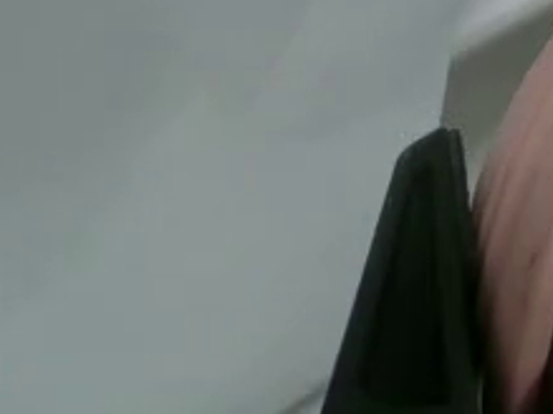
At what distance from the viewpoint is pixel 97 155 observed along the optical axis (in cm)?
27.2

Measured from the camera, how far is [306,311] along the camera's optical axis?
1.560ft

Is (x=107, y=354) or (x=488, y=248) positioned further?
(x=107, y=354)

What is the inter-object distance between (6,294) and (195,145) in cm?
8.0

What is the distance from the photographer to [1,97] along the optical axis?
234 mm

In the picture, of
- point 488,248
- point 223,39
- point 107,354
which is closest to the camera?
point 488,248

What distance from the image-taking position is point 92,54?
24.0 centimetres

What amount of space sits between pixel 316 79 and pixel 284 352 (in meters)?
0.234

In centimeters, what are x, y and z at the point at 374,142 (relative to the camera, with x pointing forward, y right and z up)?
(37.9, 4.6, 2.9)

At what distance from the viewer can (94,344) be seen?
1.162 ft

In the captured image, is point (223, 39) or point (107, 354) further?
point (107, 354)

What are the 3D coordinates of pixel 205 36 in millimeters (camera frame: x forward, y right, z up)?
(261, -20, 52)

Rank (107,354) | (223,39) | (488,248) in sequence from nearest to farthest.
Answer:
(488,248), (223,39), (107,354)

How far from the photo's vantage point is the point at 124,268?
0.328 metres

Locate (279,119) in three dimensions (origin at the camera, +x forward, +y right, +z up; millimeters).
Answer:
(318, 2, 33)

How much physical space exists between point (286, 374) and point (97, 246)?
253mm

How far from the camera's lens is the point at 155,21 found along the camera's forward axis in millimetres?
245

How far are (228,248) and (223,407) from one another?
174mm

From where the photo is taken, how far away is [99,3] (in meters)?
0.229

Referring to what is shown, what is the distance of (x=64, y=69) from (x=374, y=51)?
13.0 centimetres

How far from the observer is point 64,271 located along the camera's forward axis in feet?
1.004

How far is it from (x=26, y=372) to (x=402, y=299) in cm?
27.8
